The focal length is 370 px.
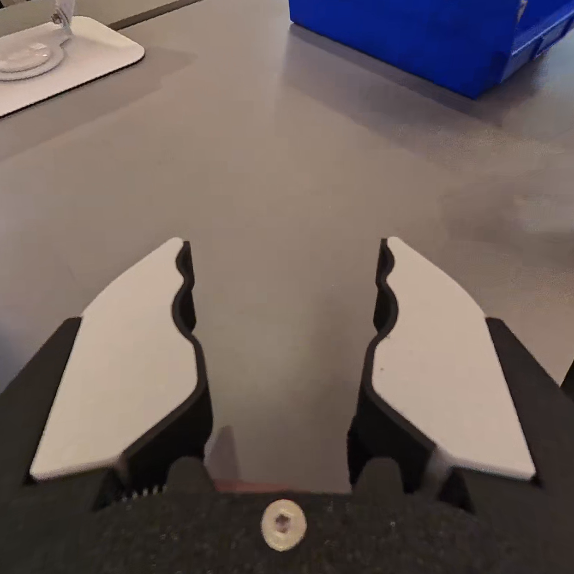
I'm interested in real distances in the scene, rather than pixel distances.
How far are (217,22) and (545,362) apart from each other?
0.522 metres

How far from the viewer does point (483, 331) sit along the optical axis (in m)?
0.086

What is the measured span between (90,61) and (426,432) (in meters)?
0.499

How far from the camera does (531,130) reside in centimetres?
33.3

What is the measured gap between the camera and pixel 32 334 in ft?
0.737

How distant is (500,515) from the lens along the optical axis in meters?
0.055

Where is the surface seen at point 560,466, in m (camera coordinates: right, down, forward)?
(0.044, 0.028, 0.061)

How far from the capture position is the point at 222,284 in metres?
0.243

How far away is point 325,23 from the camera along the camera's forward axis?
1.391ft

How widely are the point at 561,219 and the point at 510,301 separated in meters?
0.093

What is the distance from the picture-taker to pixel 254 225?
0.888ft

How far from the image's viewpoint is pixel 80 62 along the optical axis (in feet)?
1.318

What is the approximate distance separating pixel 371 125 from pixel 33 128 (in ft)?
1.033

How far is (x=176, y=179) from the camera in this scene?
0.980ft

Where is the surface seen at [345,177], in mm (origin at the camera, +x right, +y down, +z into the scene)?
(48, -90, 300)

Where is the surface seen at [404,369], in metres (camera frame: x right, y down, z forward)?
(0.024, 0.017, 0.077)

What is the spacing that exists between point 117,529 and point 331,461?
0.152 metres
